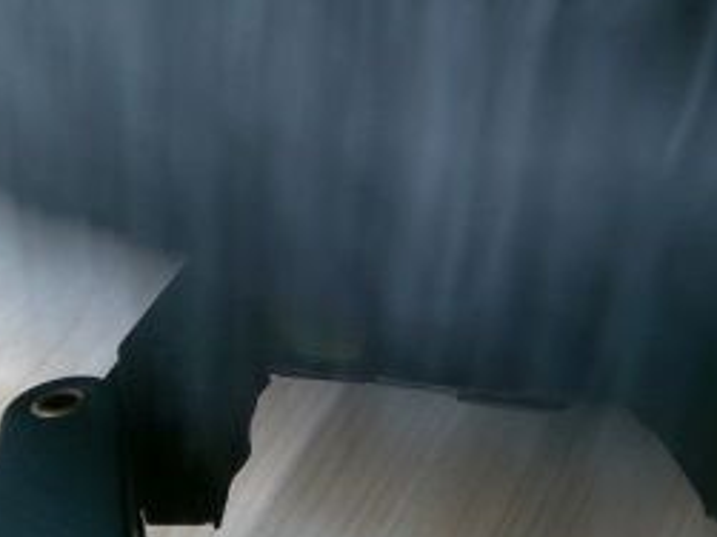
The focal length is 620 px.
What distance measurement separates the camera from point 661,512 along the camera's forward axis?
16.1cm

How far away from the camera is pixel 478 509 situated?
0.174m

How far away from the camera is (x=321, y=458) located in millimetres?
195

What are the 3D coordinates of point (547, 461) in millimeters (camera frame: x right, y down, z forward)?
(55, 56, 177)

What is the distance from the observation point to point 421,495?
180 millimetres

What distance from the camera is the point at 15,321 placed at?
0.890ft

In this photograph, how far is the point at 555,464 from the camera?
0.176 m

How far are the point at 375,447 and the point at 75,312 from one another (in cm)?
14.9

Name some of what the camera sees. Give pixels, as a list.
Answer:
- sock (458, 187)

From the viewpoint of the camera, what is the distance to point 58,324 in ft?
0.865

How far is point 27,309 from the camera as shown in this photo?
275mm

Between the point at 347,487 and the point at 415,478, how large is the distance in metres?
0.021

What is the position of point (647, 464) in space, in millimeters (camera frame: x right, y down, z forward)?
(80, 54, 169)
